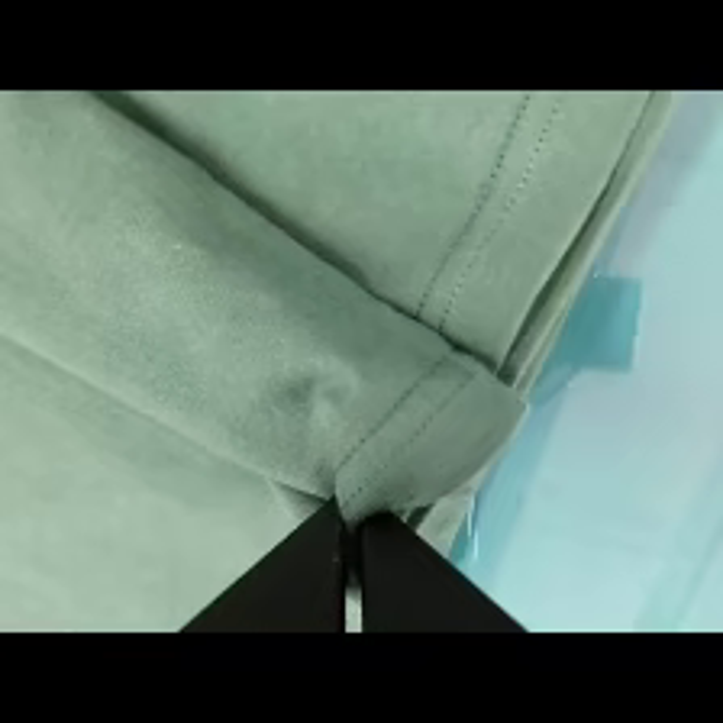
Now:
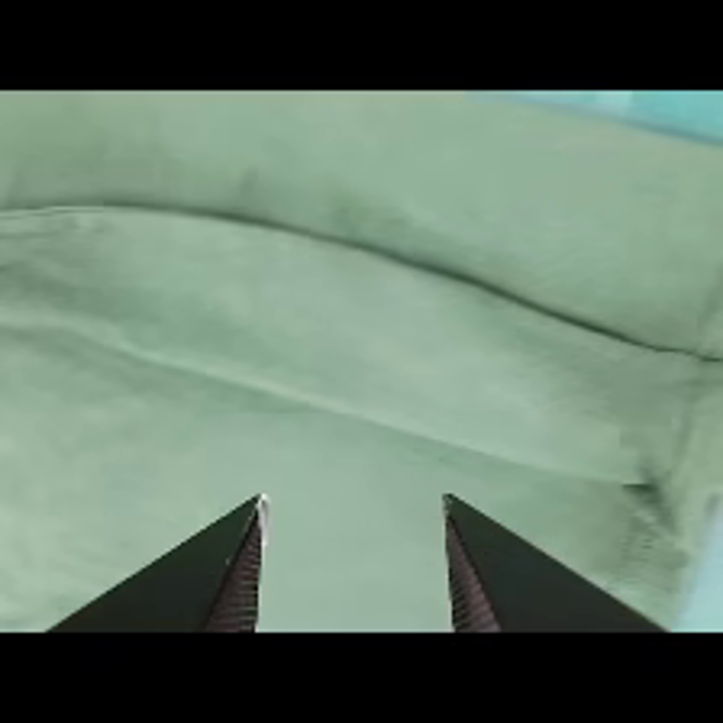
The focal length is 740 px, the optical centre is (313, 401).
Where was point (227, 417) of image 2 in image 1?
out of view
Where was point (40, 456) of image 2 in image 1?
out of view
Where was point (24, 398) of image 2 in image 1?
out of view
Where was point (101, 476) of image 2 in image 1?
out of view
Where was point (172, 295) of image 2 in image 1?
out of view
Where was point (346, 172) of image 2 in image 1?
out of view
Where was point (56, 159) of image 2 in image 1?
out of view
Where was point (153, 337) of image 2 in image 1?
out of view
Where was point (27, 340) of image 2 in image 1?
out of view
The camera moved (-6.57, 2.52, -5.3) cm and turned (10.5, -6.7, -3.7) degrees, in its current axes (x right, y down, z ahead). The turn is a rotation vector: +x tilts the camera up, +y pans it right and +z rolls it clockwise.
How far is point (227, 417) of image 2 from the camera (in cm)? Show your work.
Same point in image 1: out of view, so can't triangulate
Estimated depth ≈ 30.8 cm
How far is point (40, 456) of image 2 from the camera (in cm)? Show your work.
Same point in image 1: out of view, so can't triangulate
Estimated depth ≈ 34.3 cm
